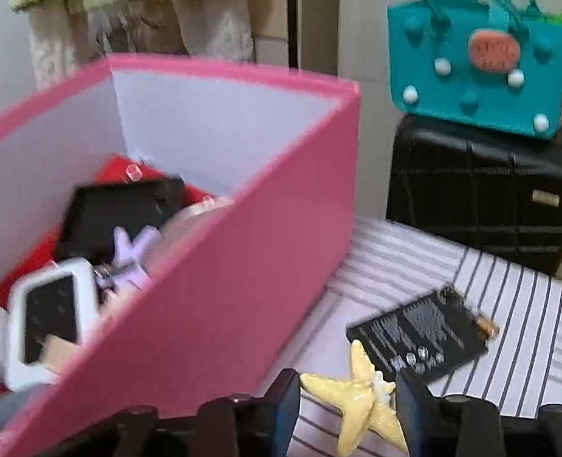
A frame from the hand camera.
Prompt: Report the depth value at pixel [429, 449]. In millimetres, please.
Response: Around 83 millimetres.

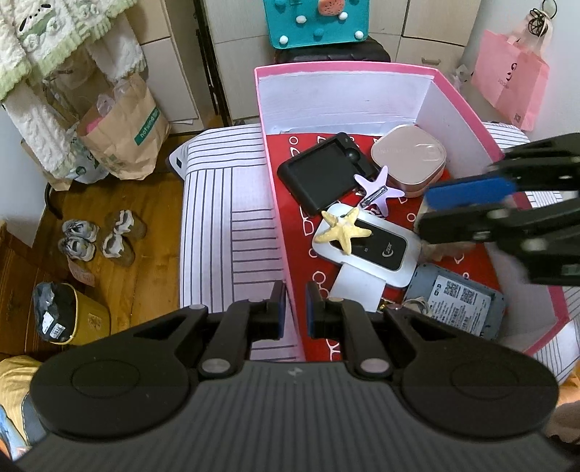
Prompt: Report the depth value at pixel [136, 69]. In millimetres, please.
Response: Around 797 millimetres.

